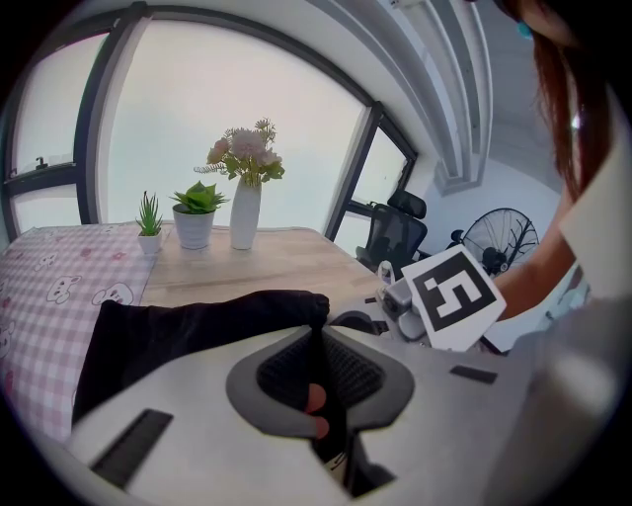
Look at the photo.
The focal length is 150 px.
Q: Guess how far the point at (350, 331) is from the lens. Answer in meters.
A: Roughly 0.097 m.
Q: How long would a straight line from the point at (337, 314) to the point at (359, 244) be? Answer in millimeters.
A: Estimated: 1690 mm.
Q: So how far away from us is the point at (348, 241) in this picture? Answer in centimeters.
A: 160.8 cm.
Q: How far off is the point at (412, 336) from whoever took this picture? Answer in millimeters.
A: Somewhere near 105 mm.
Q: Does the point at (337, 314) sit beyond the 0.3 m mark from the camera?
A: Nope
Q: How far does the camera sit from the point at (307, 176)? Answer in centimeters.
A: About 100.3 cm from the camera.
